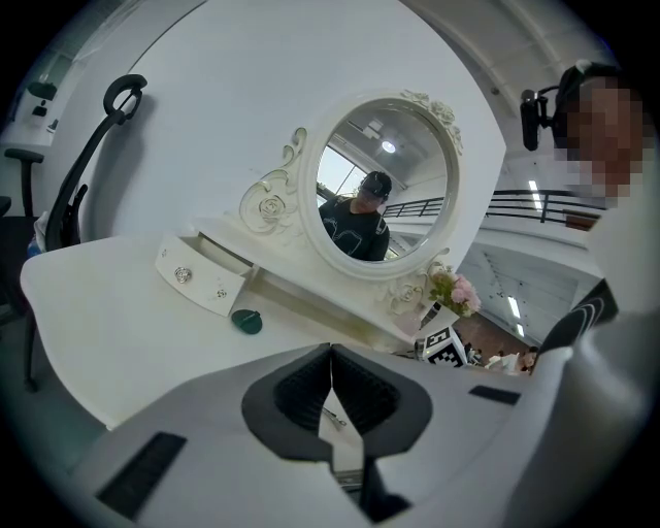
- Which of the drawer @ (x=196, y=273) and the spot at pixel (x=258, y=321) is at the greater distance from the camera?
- the spot at pixel (x=258, y=321)
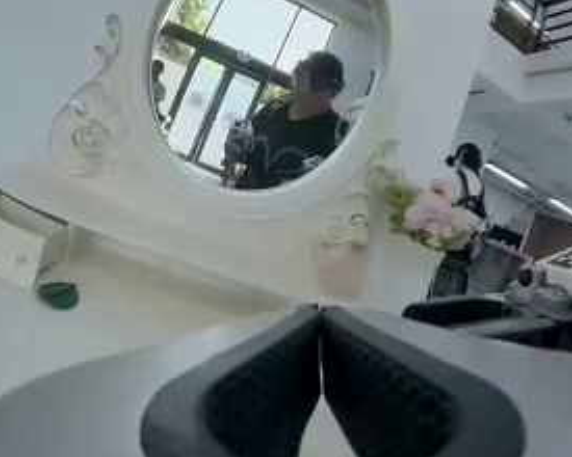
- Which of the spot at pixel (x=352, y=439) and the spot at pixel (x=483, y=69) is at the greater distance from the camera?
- the spot at pixel (x=483, y=69)
